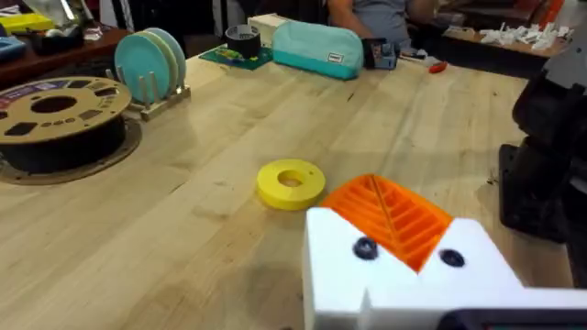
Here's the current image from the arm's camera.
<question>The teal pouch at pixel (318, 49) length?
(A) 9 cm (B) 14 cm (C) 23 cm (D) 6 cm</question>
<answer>(C) 23 cm</answer>
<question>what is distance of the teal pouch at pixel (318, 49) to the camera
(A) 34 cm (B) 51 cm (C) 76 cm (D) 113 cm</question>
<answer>(C) 76 cm</answer>
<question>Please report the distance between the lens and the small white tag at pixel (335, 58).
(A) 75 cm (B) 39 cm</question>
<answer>(A) 75 cm</answer>
